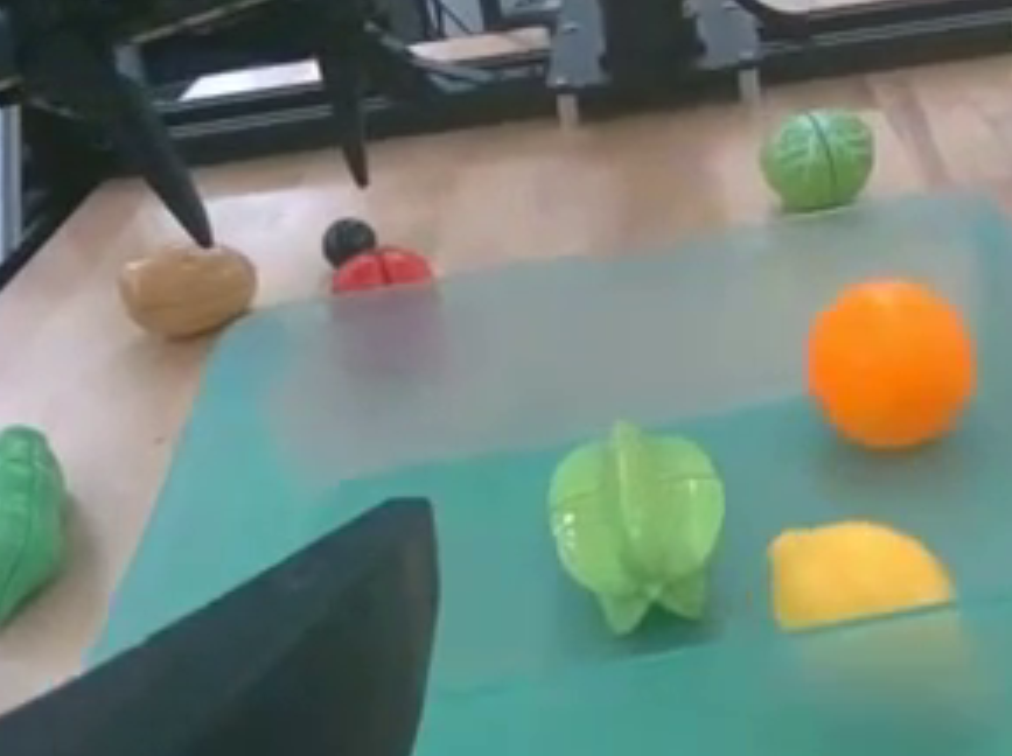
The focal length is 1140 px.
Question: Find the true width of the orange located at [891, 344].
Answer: 0.051m

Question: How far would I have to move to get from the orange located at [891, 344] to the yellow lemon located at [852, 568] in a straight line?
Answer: 0.085m

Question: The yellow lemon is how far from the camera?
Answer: 0.294m

